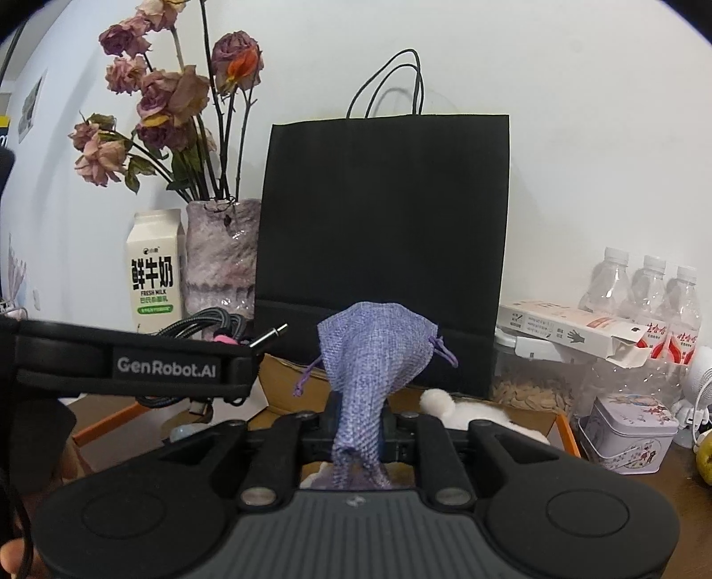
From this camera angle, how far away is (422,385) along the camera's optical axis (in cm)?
31.2

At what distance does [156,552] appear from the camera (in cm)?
3.5

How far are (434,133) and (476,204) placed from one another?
7.7 cm

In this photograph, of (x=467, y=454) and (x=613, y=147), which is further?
(x=613, y=147)

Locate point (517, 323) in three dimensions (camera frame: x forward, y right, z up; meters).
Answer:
(0.295, 0.155, -0.003)

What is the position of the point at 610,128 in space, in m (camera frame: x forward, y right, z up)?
(0.276, 0.326, 0.248)

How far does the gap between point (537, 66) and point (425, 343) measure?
41.2 centimetres

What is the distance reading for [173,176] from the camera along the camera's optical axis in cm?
35.9

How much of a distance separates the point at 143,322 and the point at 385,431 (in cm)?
40.1

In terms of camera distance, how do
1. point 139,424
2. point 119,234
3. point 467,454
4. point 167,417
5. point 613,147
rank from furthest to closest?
1. point 119,234
2. point 613,147
3. point 167,417
4. point 139,424
5. point 467,454

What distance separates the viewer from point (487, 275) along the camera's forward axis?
10.66 inches

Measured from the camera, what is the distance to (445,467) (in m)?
0.067

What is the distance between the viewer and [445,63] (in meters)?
0.328

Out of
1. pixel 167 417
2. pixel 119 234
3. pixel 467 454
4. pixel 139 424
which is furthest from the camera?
pixel 119 234

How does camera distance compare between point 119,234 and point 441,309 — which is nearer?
point 441,309

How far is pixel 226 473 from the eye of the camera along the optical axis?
66mm

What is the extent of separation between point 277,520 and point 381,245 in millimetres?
278

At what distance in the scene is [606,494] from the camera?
0.148ft

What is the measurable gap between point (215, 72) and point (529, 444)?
379 millimetres

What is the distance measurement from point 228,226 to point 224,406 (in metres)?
0.199

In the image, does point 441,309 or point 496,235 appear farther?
point 441,309

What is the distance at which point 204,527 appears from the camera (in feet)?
0.142

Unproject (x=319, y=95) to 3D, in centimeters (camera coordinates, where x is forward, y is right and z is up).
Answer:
(39.2, -5.5, 32.3)
